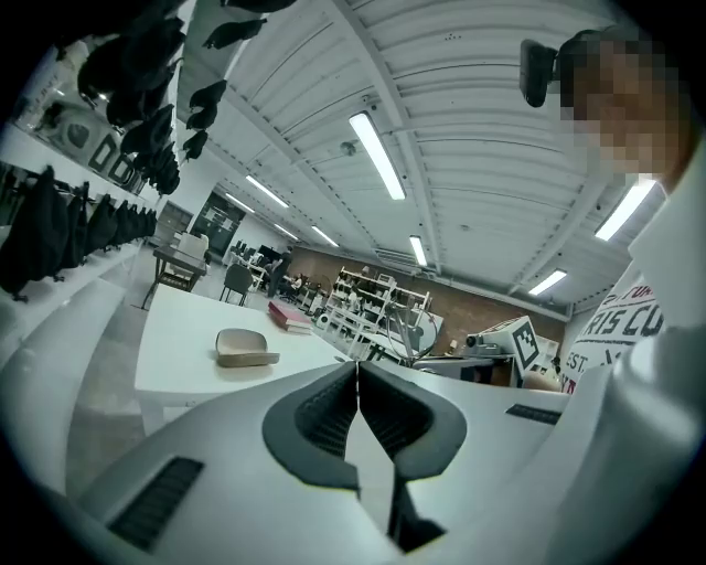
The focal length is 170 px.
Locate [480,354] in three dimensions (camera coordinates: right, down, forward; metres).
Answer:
(0.175, 0.103, 0.187)

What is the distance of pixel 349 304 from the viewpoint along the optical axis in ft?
14.15

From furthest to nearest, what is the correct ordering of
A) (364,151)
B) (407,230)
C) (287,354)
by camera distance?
(407,230)
(364,151)
(287,354)

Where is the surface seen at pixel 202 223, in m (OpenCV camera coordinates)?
(-4.184, -1.588, 3.535)

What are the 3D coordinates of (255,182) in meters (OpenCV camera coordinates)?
(-2.122, -2.122, 2.987)

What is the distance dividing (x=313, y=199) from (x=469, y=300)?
4.69 m

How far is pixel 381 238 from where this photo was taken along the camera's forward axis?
438.0 centimetres

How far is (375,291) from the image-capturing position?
448.1 centimetres

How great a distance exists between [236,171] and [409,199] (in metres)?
4.02

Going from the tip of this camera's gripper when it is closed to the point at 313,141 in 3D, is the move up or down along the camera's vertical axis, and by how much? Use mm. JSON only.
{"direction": "up", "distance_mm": 2109}

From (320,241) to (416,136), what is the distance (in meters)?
3.66

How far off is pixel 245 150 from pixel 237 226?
86.68 inches

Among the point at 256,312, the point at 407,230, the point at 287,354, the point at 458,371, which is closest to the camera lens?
the point at 458,371

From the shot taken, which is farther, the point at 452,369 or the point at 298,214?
the point at 298,214

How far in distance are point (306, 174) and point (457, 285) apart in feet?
14.06

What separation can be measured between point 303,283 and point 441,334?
395.5cm

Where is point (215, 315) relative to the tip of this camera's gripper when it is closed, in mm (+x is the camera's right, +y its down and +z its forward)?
(-556, 83, 435)

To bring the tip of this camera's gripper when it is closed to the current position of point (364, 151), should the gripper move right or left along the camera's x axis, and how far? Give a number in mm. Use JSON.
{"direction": "right", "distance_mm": 137}

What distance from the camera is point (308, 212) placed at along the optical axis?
14.803 ft

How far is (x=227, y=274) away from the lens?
2125 mm

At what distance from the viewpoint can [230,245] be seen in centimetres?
392.4

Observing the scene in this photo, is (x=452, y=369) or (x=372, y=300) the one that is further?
(x=372, y=300)

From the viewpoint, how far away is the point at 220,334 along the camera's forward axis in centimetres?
35.2

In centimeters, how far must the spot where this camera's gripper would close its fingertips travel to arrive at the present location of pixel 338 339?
365.6

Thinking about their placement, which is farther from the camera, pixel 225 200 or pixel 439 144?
pixel 225 200

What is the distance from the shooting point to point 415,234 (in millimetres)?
3393

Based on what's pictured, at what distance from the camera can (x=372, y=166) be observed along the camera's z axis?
2118 mm
